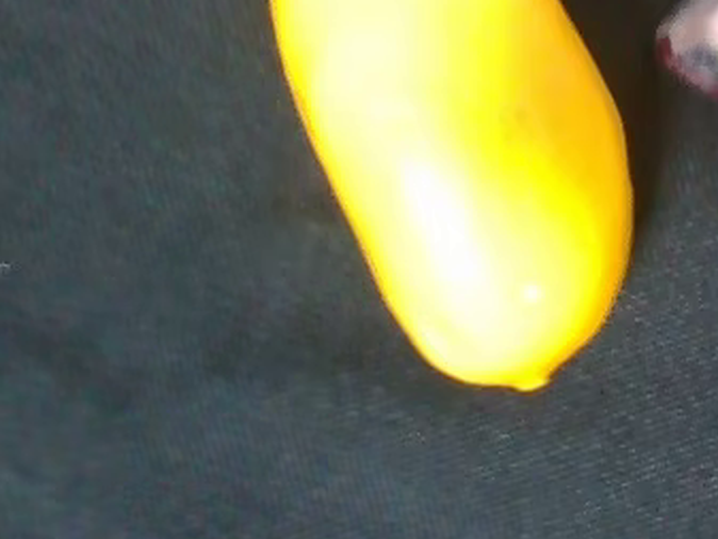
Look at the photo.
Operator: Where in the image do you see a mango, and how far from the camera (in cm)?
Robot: (450, 84), 24.0 centimeters
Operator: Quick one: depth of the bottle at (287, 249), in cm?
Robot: I'd need a view that shows the bottle, and this one doesn't.
